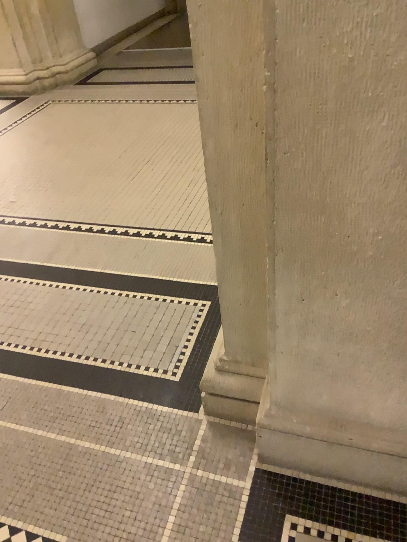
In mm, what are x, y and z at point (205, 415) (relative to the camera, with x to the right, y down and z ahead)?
(11, 541, 1625)

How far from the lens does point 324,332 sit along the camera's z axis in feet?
3.61

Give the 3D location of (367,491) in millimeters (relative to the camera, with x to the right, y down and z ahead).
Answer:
(503, 694, 1381)

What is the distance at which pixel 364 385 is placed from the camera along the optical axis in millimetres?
1170

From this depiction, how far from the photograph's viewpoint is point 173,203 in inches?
115

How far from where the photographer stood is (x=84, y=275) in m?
2.41

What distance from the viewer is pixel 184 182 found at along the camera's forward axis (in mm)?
3135

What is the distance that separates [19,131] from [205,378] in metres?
3.82

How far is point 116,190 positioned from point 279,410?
7.23 ft

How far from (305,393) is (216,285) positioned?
0.43m

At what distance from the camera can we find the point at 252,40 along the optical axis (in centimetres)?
91

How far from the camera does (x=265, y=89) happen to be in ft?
2.56

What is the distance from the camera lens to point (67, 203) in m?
3.08

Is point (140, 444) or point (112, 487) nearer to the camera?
point (112, 487)

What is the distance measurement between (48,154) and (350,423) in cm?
338

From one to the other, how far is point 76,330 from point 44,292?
38 centimetres

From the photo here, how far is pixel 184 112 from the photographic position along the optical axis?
431 cm

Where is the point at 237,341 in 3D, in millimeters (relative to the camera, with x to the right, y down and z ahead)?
(113, 245, 1454)

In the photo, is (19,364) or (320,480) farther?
(19,364)

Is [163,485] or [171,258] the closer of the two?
[163,485]

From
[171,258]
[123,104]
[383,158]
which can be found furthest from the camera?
[123,104]

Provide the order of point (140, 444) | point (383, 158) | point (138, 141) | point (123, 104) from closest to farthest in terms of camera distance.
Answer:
point (383, 158)
point (140, 444)
point (138, 141)
point (123, 104)

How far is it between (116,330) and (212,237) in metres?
0.96
